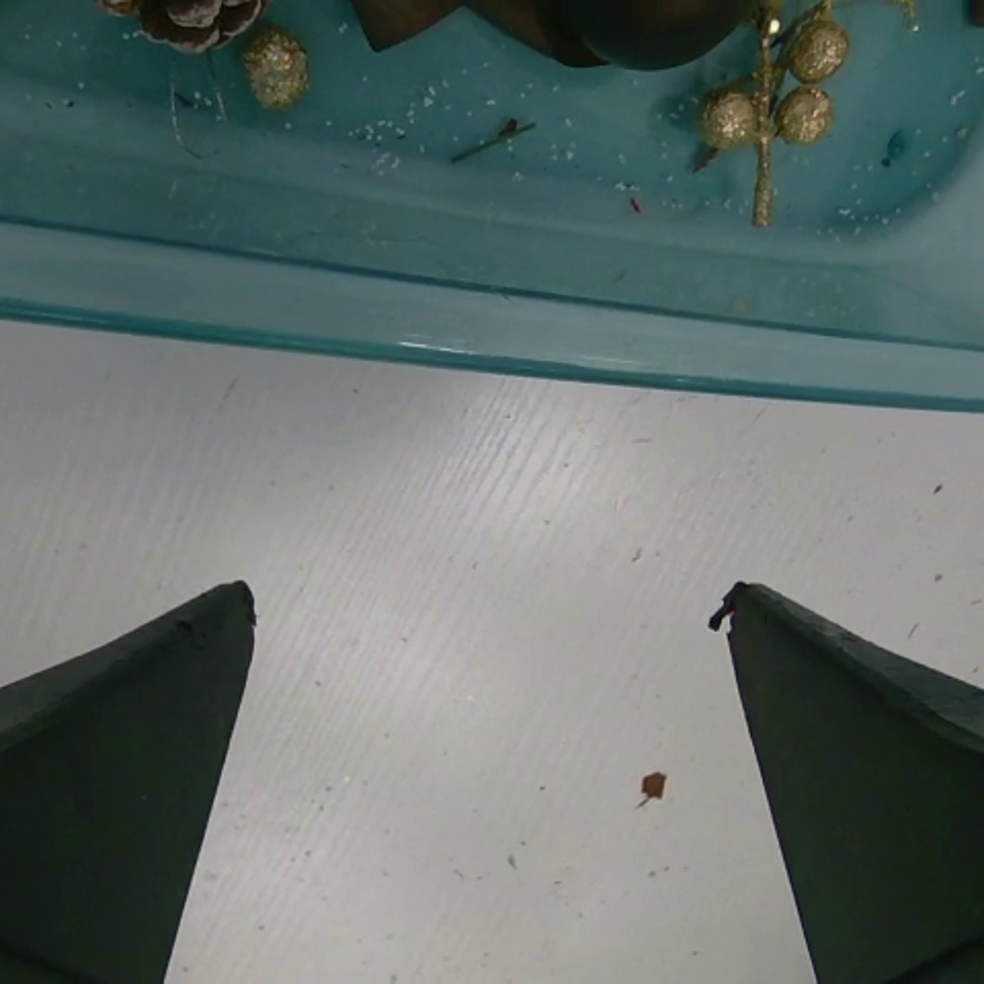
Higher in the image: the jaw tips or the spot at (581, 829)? The jaw tips.
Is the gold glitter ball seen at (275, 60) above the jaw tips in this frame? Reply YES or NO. YES.
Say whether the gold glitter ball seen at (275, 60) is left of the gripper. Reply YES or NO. YES.
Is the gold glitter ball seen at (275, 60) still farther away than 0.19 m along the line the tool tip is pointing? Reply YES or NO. NO.
